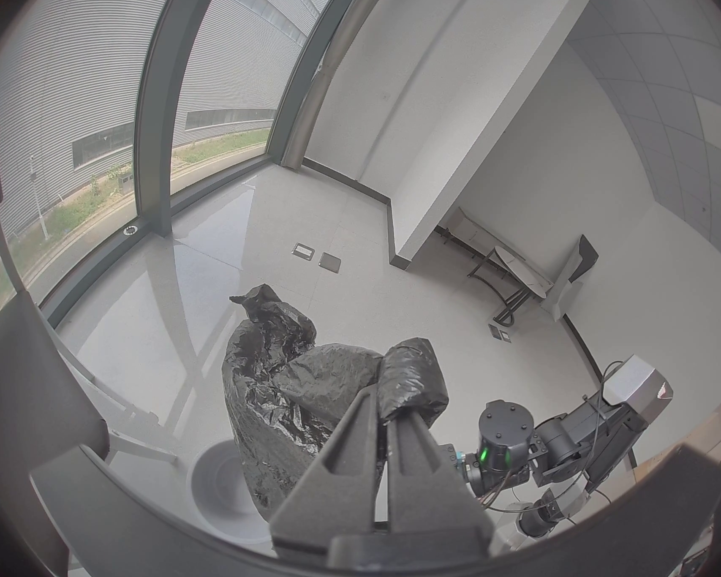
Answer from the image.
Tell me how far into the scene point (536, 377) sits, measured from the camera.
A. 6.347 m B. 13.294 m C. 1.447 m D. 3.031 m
C. 1.447 m
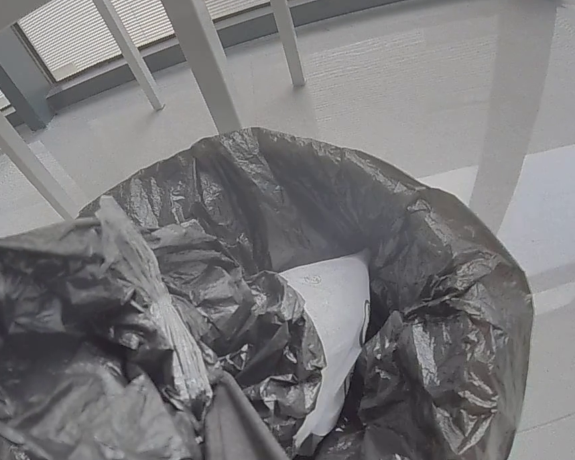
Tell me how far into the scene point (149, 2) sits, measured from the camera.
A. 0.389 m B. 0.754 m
B. 0.754 m
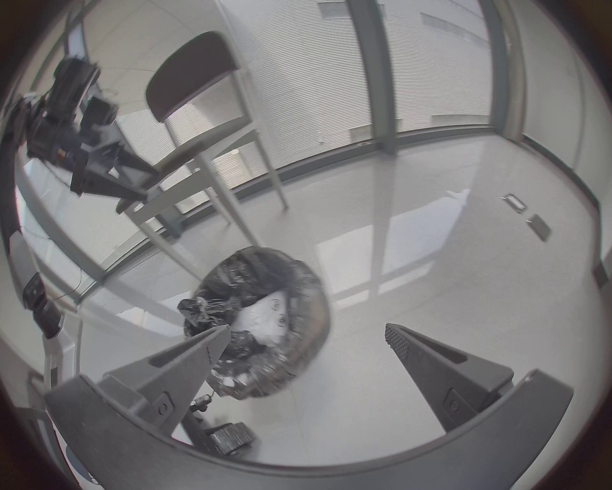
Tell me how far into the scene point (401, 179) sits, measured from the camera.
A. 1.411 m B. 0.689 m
B. 0.689 m
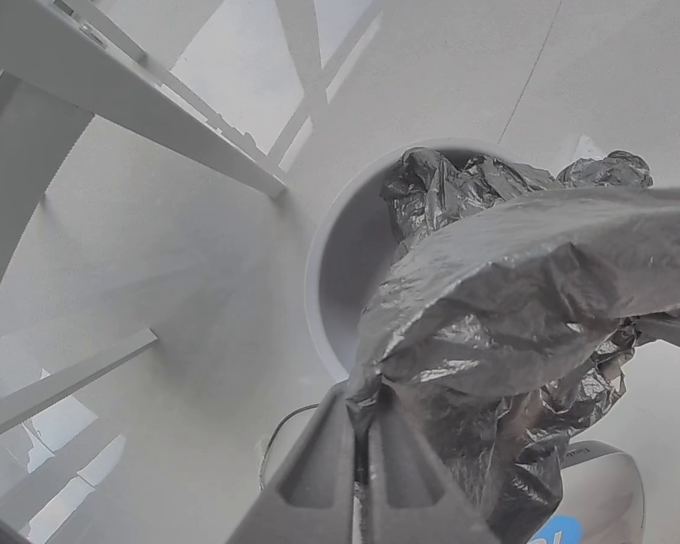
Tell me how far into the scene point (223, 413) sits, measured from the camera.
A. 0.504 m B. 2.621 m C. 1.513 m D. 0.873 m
A. 0.504 m
